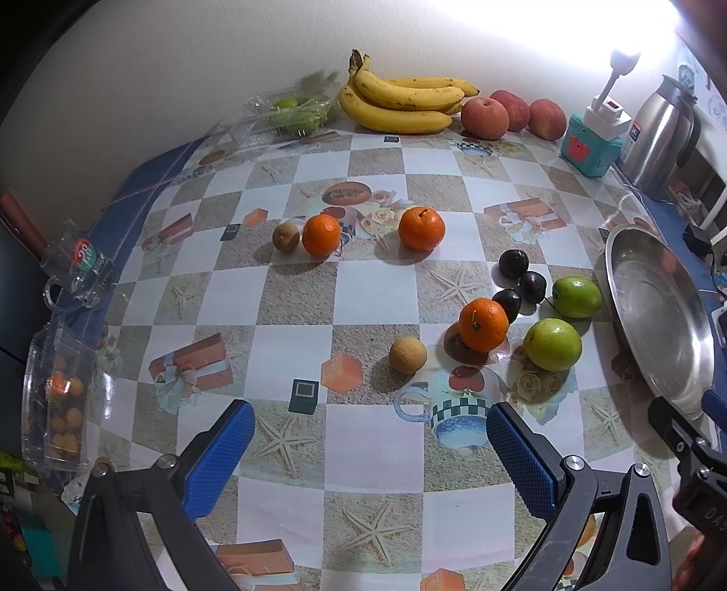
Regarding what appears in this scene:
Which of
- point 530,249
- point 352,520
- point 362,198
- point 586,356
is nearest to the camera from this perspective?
point 352,520

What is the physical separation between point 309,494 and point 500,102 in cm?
55.8

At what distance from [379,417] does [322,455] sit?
0.048 m

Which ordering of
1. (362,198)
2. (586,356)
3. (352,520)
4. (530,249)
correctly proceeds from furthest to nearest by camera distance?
1. (362,198)
2. (530,249)
3. (586,356)
4. (352,520)

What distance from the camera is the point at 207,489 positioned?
6.3 centimetres

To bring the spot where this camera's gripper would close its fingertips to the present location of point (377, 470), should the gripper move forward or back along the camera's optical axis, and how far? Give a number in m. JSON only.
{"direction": "forward", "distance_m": 0.036}

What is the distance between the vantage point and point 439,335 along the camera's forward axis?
0.206 metres

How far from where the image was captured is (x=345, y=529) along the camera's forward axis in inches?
5.87

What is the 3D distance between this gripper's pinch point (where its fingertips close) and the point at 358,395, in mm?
62

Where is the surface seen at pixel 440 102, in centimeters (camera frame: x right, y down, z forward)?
(10.2, -30.7, 29.6)

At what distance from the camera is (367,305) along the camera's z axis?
0.221 meters

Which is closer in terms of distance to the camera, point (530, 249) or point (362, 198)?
point (530, 249)

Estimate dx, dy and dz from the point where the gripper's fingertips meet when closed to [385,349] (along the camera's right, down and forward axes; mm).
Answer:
(13, -13, 74)

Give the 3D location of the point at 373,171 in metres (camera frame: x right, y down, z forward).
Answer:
(0.006, -0.173, 0.293)

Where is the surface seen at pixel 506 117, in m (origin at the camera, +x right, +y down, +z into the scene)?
(0.200, -0.293, 0.288)

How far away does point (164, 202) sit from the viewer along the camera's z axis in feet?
1.030

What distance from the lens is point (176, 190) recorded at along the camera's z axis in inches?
12.72

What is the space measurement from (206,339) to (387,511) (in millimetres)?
201

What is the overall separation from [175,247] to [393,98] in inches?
13.72

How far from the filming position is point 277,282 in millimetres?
237

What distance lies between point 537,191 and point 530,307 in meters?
0.174

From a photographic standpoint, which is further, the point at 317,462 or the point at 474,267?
the point at 474,267

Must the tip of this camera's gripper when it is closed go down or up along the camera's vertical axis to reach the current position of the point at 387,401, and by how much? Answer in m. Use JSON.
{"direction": "down", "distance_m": 0.021}

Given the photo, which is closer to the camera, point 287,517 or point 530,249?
point 287,517

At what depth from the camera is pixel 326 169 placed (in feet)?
0.992

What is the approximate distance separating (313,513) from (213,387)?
125 millimetres

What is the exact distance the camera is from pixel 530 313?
208mm
